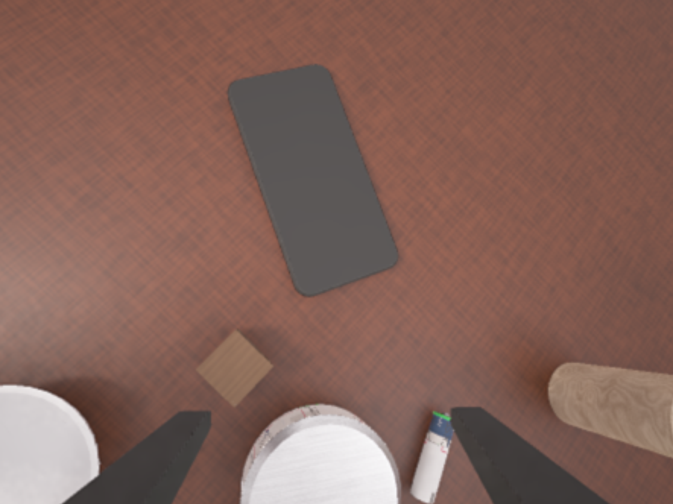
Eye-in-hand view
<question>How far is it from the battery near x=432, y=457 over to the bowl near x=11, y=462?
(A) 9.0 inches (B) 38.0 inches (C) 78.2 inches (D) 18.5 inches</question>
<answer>A</answer>
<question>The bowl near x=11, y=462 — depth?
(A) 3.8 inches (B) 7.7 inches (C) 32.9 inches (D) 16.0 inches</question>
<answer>B</answer>
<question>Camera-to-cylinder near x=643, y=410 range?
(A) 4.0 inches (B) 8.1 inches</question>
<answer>B</answer>
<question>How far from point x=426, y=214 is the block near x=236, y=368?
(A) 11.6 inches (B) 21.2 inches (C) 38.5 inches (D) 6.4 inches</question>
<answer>D</answer>
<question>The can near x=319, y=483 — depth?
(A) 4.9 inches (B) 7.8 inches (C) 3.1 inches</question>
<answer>B</answer>
